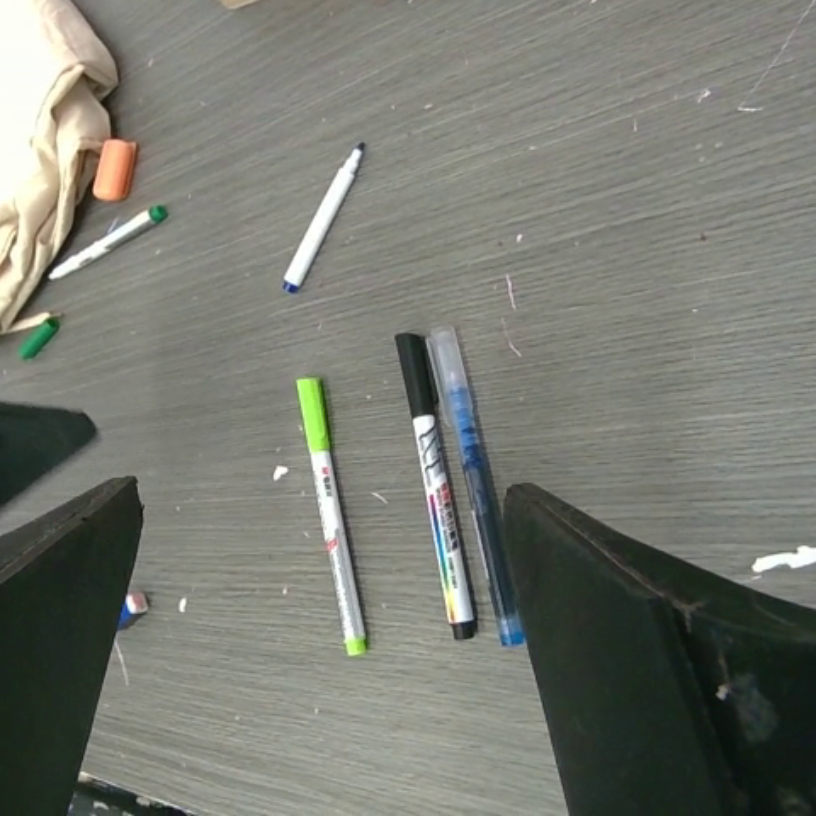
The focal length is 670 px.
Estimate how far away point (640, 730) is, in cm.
8.5
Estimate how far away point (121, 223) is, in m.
0.475
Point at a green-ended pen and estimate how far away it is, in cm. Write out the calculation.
Position in the image: (310, 390)
Endpoints: (308, 379), (356, 654)
Apparent size = sqrt((356 - 308)^2 + (654 - 379)^2) = 279 px
Actual size: about 13.7 cm
Depth = focal length * actual size / apparent size = 670 * 13.7 / 279 = 32.9 cm
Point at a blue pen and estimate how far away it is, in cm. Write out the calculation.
Position in the image: (446, 356)
Endpoints: (439, 328), (513, 644)
Apparent size = sqrt((513 - 439)^2 + (644 - 328)^2) = 325 px
Actual size: about 14.2 cm
Depth = focal length * actual size / apparent size = 670 * 14.2 / 325 = 29.3 cm
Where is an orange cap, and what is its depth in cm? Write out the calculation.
Position in the image: (113, 179)
Endpoints: (109, 199), (121, 139)
Apparent size = sqrt((121 - 109)^2 + (199 - 139)^2) = 61 px
Actual size: about 4.2 cm
Depth = focal length * actual size / apparent size = 670 * 4.2 / 61 = 46.1 cm
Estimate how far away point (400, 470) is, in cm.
32.2
